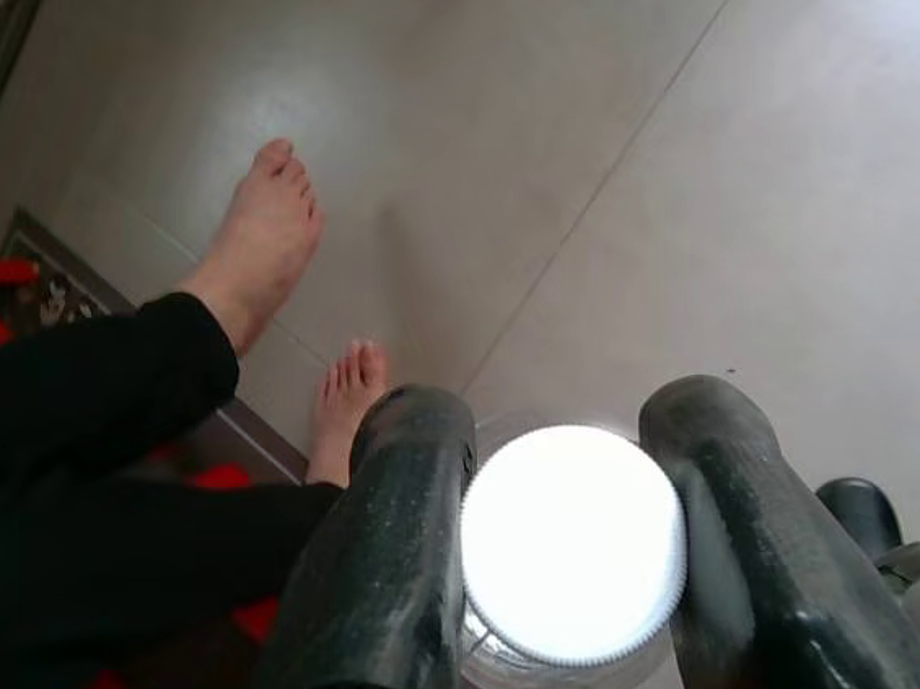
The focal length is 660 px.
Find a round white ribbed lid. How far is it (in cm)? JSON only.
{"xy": [572, 543], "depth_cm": 7.4}
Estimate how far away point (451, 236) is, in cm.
69.4
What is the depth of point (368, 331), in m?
0.734
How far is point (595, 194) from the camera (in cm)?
64.4
